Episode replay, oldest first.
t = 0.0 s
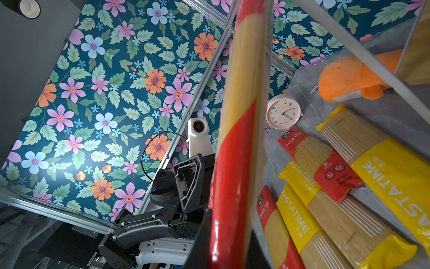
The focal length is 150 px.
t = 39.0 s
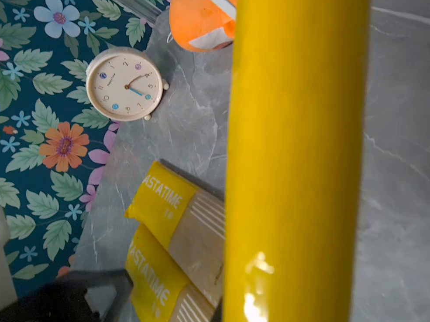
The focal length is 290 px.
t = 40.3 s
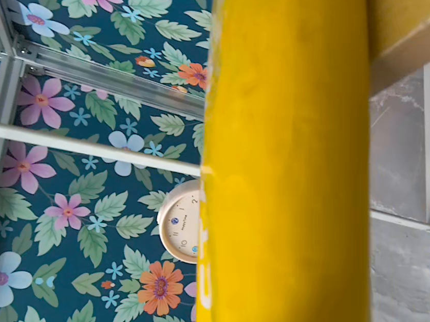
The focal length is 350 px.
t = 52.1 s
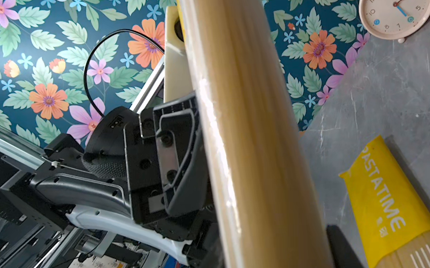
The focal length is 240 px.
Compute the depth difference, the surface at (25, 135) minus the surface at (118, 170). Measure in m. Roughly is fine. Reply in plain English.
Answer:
Behind the surface at (118, 170), at a greater camera distance, sits the surface at (25, 135), by 0.51 m.
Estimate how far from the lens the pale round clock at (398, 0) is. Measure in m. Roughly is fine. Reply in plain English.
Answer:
The range from the camera to the pale round clock at (398, 0) is 0.34 m.
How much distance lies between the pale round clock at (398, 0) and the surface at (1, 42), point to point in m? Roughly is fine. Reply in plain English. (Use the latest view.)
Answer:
The distance of the pale round clock at (398, 0) from the surface at (1, 42) is about 0.89 m.
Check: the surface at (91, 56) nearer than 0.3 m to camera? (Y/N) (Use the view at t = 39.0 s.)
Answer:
N
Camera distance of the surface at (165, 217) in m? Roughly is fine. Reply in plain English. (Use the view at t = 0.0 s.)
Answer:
The surface at (165, 217) lies at roughly 0.35 m from the camera.
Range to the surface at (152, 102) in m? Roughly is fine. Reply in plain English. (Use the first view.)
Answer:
From the lens, the surface at (152, 102) is about 0.70 m away.
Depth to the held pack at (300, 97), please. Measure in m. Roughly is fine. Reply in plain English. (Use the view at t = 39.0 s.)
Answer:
Along the camera's viewing axis, the held pack at (300, 97) is 0.04 m out.
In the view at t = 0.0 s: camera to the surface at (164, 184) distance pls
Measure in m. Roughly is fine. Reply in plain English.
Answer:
The surface at (164, 184) lies at roughly 0.30 m from the camera.
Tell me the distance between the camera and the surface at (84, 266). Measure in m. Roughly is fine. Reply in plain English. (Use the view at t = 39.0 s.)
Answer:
Looking through the camera, the surface at (84, 266) is about 0.64 m away.
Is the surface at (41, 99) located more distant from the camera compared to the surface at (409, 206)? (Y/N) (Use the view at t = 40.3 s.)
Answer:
Y
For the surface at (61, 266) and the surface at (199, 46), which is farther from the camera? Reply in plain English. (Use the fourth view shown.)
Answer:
Between the surface at (61, 266) and the surface at (199, 46), the more distant from the lens is the surface at (61, 266).
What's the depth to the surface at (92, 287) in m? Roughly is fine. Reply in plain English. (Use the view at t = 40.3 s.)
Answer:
The distance from the camera to the surface at (92, 287) is 0.72 m.
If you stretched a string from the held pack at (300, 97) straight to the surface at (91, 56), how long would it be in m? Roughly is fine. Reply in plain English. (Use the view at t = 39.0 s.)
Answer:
As the crow flies, the held pack at (300, 97) to the surface at (91, 56) is 0.83 m.
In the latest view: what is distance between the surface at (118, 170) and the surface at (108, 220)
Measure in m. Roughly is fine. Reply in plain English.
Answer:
Taking depth into account, the surface at (118, 170) and the surface at (108, 220) are 0.19 m apart.
